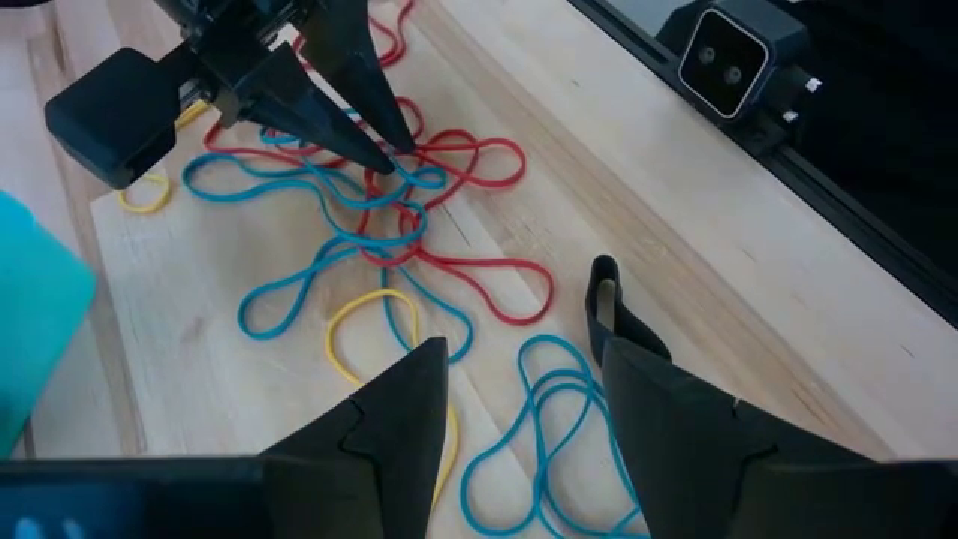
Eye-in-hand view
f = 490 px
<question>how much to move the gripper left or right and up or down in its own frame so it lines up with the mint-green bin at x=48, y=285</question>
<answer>20.5cm to the left, 2.3cm down.</answer>
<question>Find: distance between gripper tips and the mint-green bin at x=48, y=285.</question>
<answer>~23.1cm.</answer>
